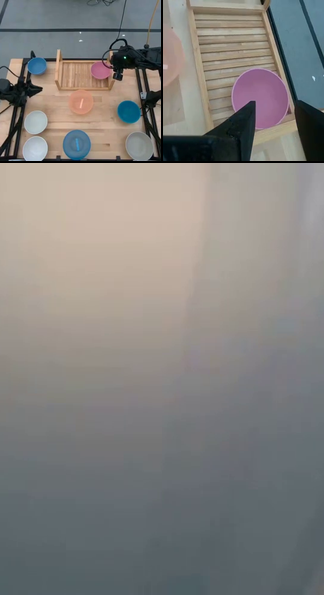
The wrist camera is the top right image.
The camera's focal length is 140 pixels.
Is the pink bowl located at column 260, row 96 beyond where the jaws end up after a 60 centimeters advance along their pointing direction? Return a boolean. false
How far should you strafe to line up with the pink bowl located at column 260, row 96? Something like 1.3 centimeters to the left.
